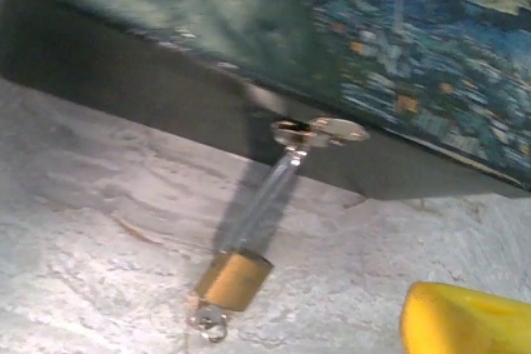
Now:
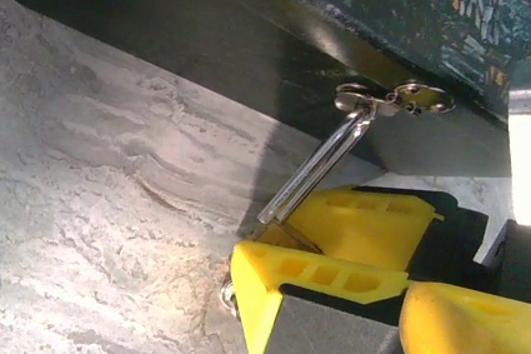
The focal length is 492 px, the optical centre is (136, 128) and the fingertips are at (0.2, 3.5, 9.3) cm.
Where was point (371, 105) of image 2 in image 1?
[303, 138]
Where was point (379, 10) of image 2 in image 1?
[274, 61]
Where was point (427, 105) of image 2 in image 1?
[345, 134]
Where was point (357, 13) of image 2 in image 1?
[253, 66]
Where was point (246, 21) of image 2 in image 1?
[171, 80]
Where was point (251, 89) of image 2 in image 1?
[215, 133]
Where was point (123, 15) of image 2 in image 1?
[81, 82]
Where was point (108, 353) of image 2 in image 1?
out of view
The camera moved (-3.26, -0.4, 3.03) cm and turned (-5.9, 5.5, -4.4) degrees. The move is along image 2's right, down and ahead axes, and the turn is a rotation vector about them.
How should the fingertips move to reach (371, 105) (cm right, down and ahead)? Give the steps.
Same point in image 1: (303, 138)
Lens distortion: small
Without the rotation = (303, 138) rotated by (5.9, -5.5, 4.4) degrees = (253, 98)
Shift in x = 253 − 371 = -118 px
Pixels from centre = 253 − 136 = 117 px
Depth = (focal length × move right − pixels from centre × move ahead) / shift = (492 × (-3.26) − 117 × 3.03) / (-118) = (-1603.92 − 354.51) / (-118) = -1958.43 / (-118) = 16.6 cm
Right of the camera = (x − centre x) × depth / focal length = (371 − 136) × 16.6 / 492 = 7.9 cm
Down from the camera = (y − centre y) × depth / focal length = (105 − 128) × 16.6 / 492 = -0.8 cm
From the fingertips = (right, down, depth) − fingertips = (7.9, -0.8, 16.6) − (0.2, 3.5, 9.3) = (7.7, -4.3, 7.3) cm
Between the fingers? no
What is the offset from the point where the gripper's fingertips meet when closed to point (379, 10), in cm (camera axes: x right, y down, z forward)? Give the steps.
Same point in image 1: (274, 61)
Lens distortion: small
Without the rotation = (274, 61) rotated by (5.9, -5.5, 4.4) degrees = (233, 20)
Shift in x = 233 − 379 = -146 px
Pixels from centre = 233 − 136 = 97 px
Depth = (focal length × move right − pixels from centre × move ahead) / shift = (492 × (-3.26) − 97 × 3.03) / (-146) = (-1603.92 − 293.91) / (-146) = -1897.83 / (-146) = 13.0 cm
Right of the camera = (x − centre x) × depth / focal length = (379 − 136) × 13.0 / 492 = 6.4 cm
Down from the camera = (y − centre y) × depth / focal length = (10 − 128) × 13.0 / 492 = -3.1 cm
From the fingertips = (right, down, depth) − fingertips = (6.4, -3.1, 13.0) − (0.2, 3.5, 9.3) = (6.2, -6.6, 3.7) cm
Between the fingers? no
